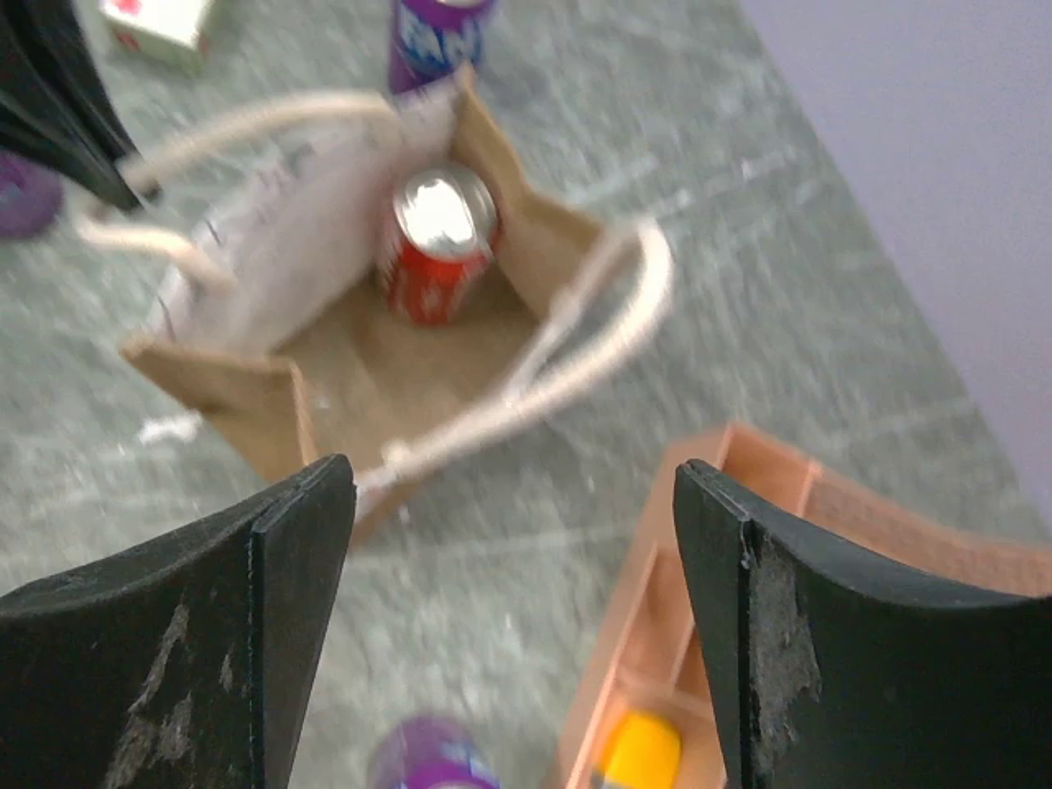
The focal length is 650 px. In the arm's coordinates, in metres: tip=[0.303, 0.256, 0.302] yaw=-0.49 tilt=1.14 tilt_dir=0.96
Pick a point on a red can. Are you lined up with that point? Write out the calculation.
Red can: at (439, 229)
Spot straight below the gripper: (415, 519)
Offset right in the picture ≈ -0.006 m, after correcting for the viewing angle (in raw pixels, the point is right of the landing spot)
Offset up in the picture ≈ 0.147 m
Picture right, in the arm's axes = (cos(yaw), sin(yaw)) = (cos(-0.49), sin(-0.49)) = (0.882, -0.471)
Picture up, in the arm's axes = (-sin(yaw), cos(yaw)) = (0.471, 0.882)
Move = offset right · picture right + offset up · picture up = -0.006 · (0.882, -0.471) + 0.147 · (0.471, 0.882) = (0.064, 0.132) m
Goal = tip + move = (0.303, 0.256) + (0.064, 0.132) = (0.367, 0.388) m
Distance to move = √(0.064² + 0.132²) = 0.147 m
Lined up (within 0.02 m)? 0.147 ≥ 0.02, so no
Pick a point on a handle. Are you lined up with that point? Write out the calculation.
Handle: at (184, 148)
Spot straight below the gripper: (415, 519)
Offset right in the picture ≈ -0.114 m
Offset up in the picture ≈ 0.133 m
Picture right, in the arm's axes = (cos(yaw), sin(yaw)) = (cos(-0.49), sin(-0.49)) = (0.882, -0.471)
Picture up, in the arm's axes = (-sin(yaw), cos(yaw)) = (0.471, 0.882)
Move = offset right · picture right + offset up · picture up = -0.114 · (0.882, -0.471) + 0.133 · (0.471, 0.882) = (-0.038, 0.171) m
Goal = tip + move = (0.303, 0.256) + (-0.038, 0.171) = (0.265, 0.427) m
Distance to move = √((-0.038)² + 0.171²) = 0.175 m
Lined up (within 0.02 m)? 0.175 ≥ 0.02, so no
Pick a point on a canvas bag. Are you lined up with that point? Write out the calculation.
Canvas bag: at (272, 336)
Spot straight below the gripper: (415, 519)
Offset right in the picture ≈ -0.094 m
Offset up in the picture ≈ 0.104 m
Picture right, in the arm's axes = (cos(yaw), sin(yaw)) = (cos(-0.49), sin(-0.49)) = (0.882, -0.471)
Picture up, in the arm's axes = (-sin(yaw), cos(yaw)) = (0.471, 0.882)
Move = offset right · picture right + offset up · picture up = -0.094 · (0.882, -0.471) + 0.104 · (0.471, 0.882) = (-0.034, 0.136) m
Goal = tip + move = (0.303, 0.256) + (-0.034, 0.136) = (0.269, 0.392) m
Distance to move = √((-0.034)² + 0.136²) = 0.140 m
Lined up (within 0.02 m)? 0.140 ≥ 0.02, so no
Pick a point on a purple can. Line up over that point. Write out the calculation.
Purple can: at (436, 33)
Spot straight below the gripper: (415, 519)
Offset right in the picture ≈ -0.012 m, after correcting for the viewing angle (in raw pixels, the point is right of the landing spot)
Offset up in the picture ≈ 0.290 m
Picture right, in the arm's axes = (cos(yaw), sin(yaw)) = (cos(-0.49), sin(-0.49)) = (0.882, -0.471)
Picture up, in the arm's axes = (-sin(yaw), cos(yaw)) = (0.471, 0.882)
Move = offset right · picture right + offset up · picture up = -0.012 · (0.882, -0.471) + 0.290 · (0.471, 0.882) = (0.126, 0.261) m
Goal = tip + move = (0.303, 0.256) + (0.126, 0.261) = (0.429, 0.517) m
Distance to move = √(0.126² + 0.261²) = 0.290 m
Lined up already (within 0.02 m)? 0.290 ≥ 0.02, so no
